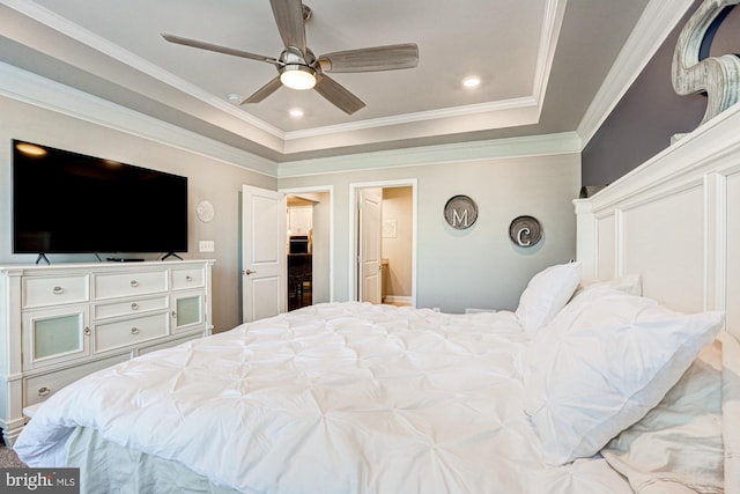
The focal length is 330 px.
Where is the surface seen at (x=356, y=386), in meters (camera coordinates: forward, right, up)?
(1.16, -0.05, -0.50)

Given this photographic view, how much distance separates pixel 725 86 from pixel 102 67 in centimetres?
344

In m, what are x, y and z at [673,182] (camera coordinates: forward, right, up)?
(1.25, 1.16, 0.25)

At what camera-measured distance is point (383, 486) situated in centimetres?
76

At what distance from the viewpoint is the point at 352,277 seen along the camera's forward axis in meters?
4.46

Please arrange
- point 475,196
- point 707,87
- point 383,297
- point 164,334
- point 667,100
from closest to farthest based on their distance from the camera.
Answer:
point 707,87, point 667,100, point 164,334, point 475,196, point 383,297

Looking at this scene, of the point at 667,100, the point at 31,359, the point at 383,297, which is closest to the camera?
the point at 667,100

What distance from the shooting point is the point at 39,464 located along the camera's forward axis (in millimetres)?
1240

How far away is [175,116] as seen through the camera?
308 centimetres

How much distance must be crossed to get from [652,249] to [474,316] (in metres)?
1.12

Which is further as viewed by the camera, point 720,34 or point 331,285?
point 331,285

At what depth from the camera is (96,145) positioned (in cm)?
275

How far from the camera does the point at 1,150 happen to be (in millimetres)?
2227

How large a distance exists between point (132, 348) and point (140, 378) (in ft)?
5.95

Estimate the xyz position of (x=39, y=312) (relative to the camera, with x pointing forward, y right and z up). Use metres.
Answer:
(2.10, -2.12, -0.42)

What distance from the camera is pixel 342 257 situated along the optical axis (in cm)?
452

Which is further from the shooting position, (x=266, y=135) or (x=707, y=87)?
(x=266, y=135)

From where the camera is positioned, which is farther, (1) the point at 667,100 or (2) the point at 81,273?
(2) the point at 81,273

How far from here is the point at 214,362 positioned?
1.38 metres

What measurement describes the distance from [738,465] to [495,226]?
3.34 metres

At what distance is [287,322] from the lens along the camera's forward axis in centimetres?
210

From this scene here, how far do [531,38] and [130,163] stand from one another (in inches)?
137

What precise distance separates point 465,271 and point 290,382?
3053 mm
